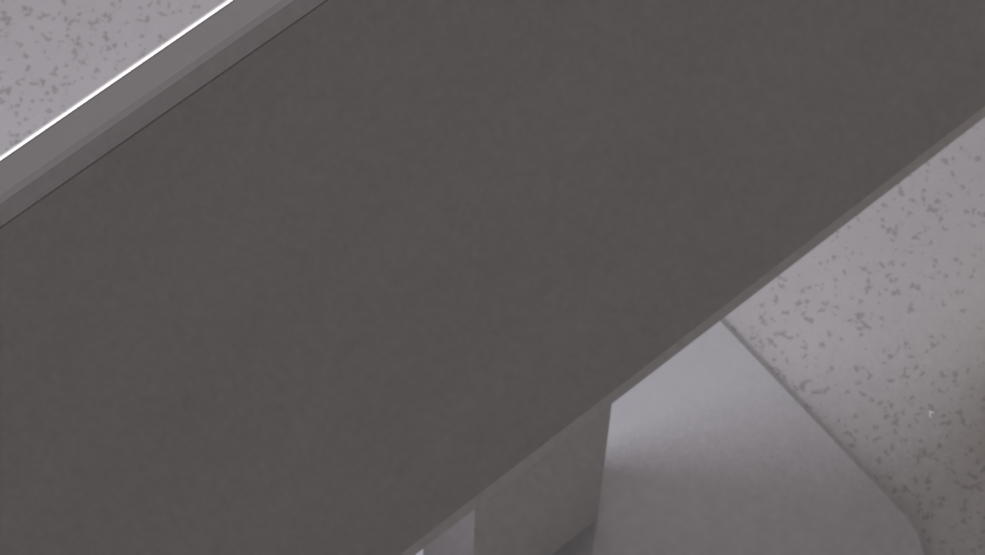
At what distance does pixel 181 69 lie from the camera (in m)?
0.630

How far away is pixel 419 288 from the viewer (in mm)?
798

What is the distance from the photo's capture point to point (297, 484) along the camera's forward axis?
2.762 ft

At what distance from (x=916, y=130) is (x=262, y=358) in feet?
0.956

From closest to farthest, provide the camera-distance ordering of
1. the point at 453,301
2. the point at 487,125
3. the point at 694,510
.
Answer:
the point at 487,125
the point at 453,301
the point at 694,510

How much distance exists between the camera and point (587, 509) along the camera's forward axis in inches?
42.51

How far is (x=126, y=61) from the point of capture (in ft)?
3.879

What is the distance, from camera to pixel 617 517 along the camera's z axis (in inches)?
43.18

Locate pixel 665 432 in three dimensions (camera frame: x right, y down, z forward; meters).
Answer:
(0.059, 0.052, 1.111)

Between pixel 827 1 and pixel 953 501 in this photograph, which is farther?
pixel 953 501

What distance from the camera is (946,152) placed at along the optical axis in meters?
1.172

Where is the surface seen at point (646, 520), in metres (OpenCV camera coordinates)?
(0.052, 0.081, 1.096)

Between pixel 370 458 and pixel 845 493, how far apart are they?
0.282 metres

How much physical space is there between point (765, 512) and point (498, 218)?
32.6 cm

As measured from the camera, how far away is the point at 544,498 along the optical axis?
103.7 centimetres

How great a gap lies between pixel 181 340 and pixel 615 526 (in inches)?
15.53

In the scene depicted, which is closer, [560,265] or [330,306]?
[330,306]

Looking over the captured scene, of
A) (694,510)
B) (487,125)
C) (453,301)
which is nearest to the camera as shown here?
(487,125)

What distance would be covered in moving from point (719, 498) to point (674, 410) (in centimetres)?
3.5

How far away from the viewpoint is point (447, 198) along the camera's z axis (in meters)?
0.767

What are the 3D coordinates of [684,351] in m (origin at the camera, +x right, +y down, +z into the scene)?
(0.066, 0.025, 1.124)

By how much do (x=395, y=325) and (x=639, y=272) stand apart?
0.388 feet
